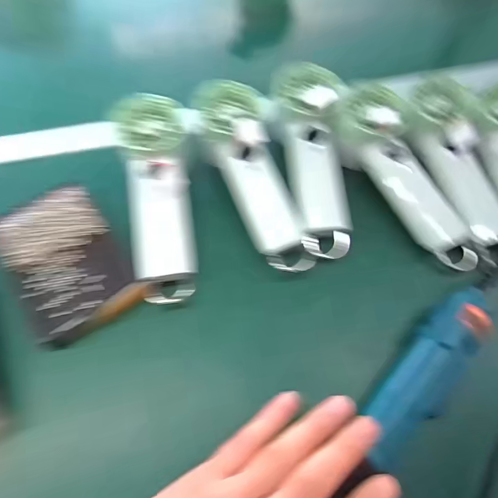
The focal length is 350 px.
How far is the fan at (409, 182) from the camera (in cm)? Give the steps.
Edge pixels: (357, 83), (452, 270)
Actual size ≈ 20.1 cm
Size in pixels = √((452 − 357)² + (270 − 83)²) = 210 px
Depth = focal length × actual size ÷ size in pixels = 350 × 20.1 ÷ 210 = 33.5 cm
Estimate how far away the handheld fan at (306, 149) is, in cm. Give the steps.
Edge pixels: (305, 62), (317, 257)
Actual size ≈ 18.9 cm
Size in pixels = √((317 − 305)² + (257 − 62)²) = 195 px
Depth = focal length × actual size ÷ size in pixels = 350 × 18.9 ÷ 195 = 33.9 cm
